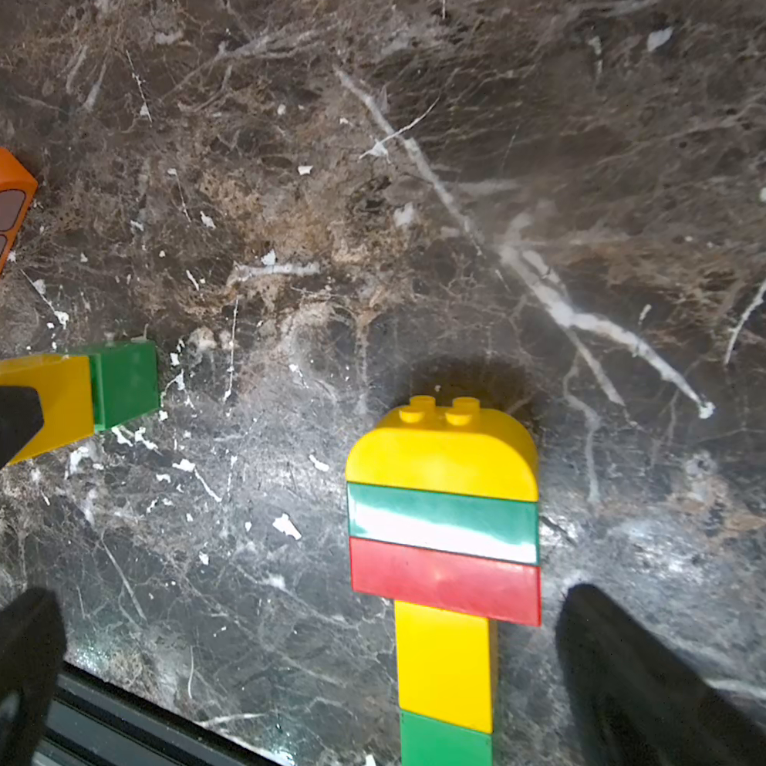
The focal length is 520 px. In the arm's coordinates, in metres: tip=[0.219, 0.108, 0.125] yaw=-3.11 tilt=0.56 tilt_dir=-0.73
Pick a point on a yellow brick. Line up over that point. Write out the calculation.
Yellow brick: at (443, 641)
Where the gripper would land: (421, 460)
Error right in the image ≈ 0.008 m
Error up in the image ≈ -0.058 m
Image right, in the arm's axes = (cos(yaw), sin(yaw)) = (cos(-3.11), sin(-3.11)) = (-1.000, -0.032)
Image up, in the arm's axes = (-sin(yaw), cos(yaw)) = (0.032, -1.000)
Move = error right × image right + error up × image up = 0.008 × (-1.000, -0.032) + (-0.058) × (0.032, -1.000) = (-0.010, 0.058) m
New position = tip + move = (0.219, 0.108) + (-0.010, 0.058) = (0.209, 0.166) m
Length of the move = √((-0.010)² + 0.058²) = 0.059 m
Lined up before the move (within 0.02 m)? 0.059 ≥ 0.02, so no
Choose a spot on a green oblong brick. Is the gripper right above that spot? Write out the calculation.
Green oblong brick: at (469, 525)
Where the gripper would land: (421, 460)
Error right in the image ≈ 0.015 m
Error up in the image ≈ -0.017 m
Image right, in the arm's axes = (cos(yaw), sin(yaw)) = (cos(-3.11), sin(-3.11)) = (-1.000, -0.032)
Image up, in the arm's axes = (-sin(yaw), cos(yaw)) = (0.032, -1.000)
Move = error right × image right + error up × image up = 0.015 × (-1.000, -0.032) + (-0.017) × (0.032, -1.000) = (-0.016, 0.017) m
New position = tip + move = (0.219, 0.108) + (-0.016, 0.017) = (0.203, 0.125) m
Length of the move = √((-0.016)² + 0.017²) = 0.023 m
Lined up (within 0.02 m)? 0.023 ≥ 0.02, so no
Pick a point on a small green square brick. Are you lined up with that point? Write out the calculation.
Small green square brick: at (443, 750)
Where the gripper would land: (421, 460)
Error right in the image ≈ 0.010 m
Error up in the image ≈ -0.096 m
Image right, in the arm's axes = (cos(yaw), sin(yaw)) = (cos(-3.11), sin(-3.11)) = (-1.000, -0.032)
Image up, in the arm's axes = (-sin(yaw), cos(yaw)) = (0.032, -1.000)
Move = error right × image right + error up × image up = 0.010 × (-1.000, -0.032) + (-0.096) × (0.032, -1.000) = (-0.013, 0.096) m
New position = tip + move = (0.219, 0.108) + (-0.013, 0.096) = (0.206, 0.204) m
Length of the move = √((-0.013)² + 0.096²) = 0.097 m
Lined up (within 0.02 m)? 0.097 ≥ 0.02, so no
